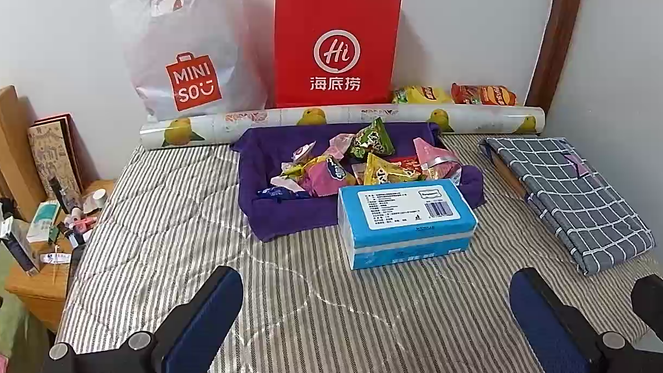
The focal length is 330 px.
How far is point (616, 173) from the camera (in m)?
0.638
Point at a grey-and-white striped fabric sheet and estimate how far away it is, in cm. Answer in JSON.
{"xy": [338, 368], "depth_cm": 27.9}
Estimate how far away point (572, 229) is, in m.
0.428
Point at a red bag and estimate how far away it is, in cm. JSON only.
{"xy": [335, 35], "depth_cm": 55.5}
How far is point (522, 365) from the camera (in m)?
0.290
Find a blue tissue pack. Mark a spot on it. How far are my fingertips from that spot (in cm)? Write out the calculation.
Where the fingertips would meet: at (375, 262), depth: about 13.1 cm
Blue tissue pack: at (389, 224), depth: about 36.8 cm
Forward = object depth - fingertip depth = 36.8 - 13.1 = 23.7 cm
Right of the fingertips: about 1.5 cm
Down from the fingertips: about 1.9 cm
Total distance = sqrt(forward^2 + right^2 + down^2) = sqrt(23.7^2 + 1.5^2 + 1.9^2) = 23.8 cm
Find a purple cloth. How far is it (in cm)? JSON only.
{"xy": [287, 214], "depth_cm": 40.4}
